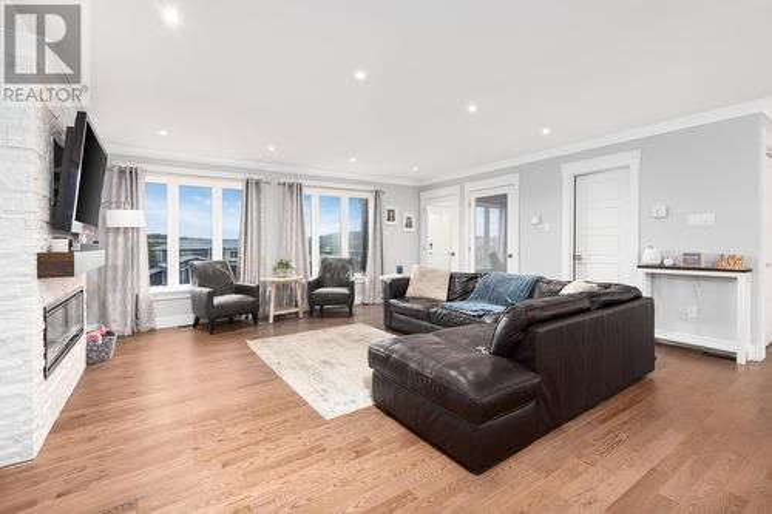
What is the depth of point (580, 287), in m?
3.15
